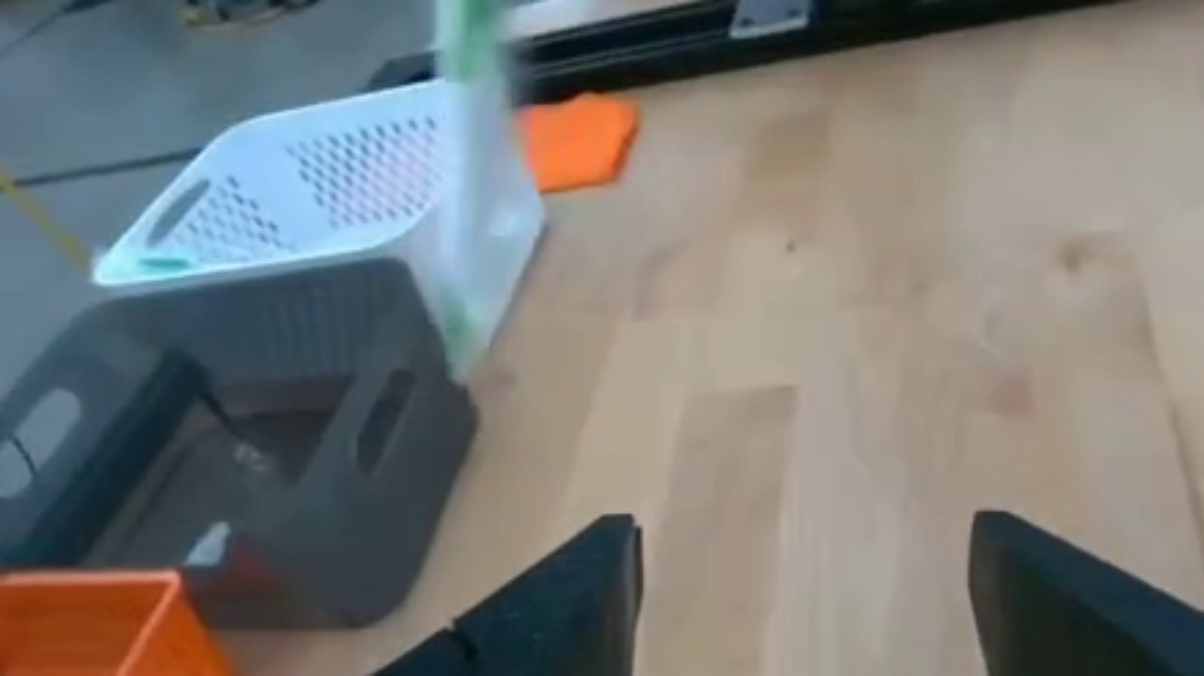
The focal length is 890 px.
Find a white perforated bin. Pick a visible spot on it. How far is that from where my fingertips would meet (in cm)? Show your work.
Where the fingertips would meet: at (799, 543), depth ~ 11.0 cm
White perforated bin: at (333, 182), depth ~ 53.9 cm
Forward = object depth - fingertip depth = 53.9 - 11.0 = 42.9 cm
Right of the fingertips ~ -24.3 cm
Down from the fingertips ~ -14.4 cm
Distance = sqrt(forward**2 + right**2 + down**2) = sqrt(42.9**2 + (-24.3)**2 + (-14.4)**2) = 51.4 cm
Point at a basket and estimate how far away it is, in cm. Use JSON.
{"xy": [53, 652], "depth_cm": 36.7}
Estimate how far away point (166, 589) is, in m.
0.318
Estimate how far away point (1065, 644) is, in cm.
8.2
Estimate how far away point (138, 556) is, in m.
0.417
